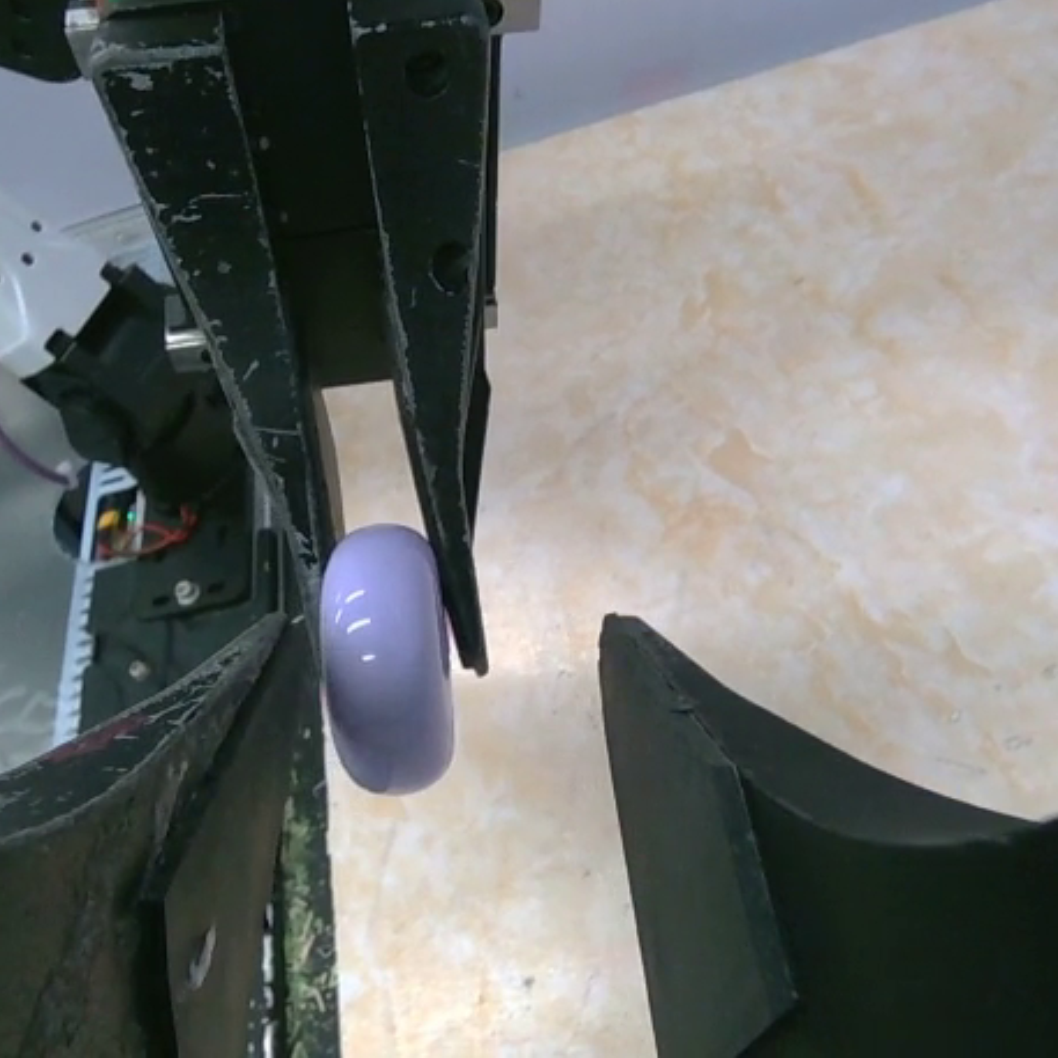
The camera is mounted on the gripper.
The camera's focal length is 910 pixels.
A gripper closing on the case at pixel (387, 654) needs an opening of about 2 cm.
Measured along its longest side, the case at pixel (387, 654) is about 5 cm.
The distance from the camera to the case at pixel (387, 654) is 15 cm.
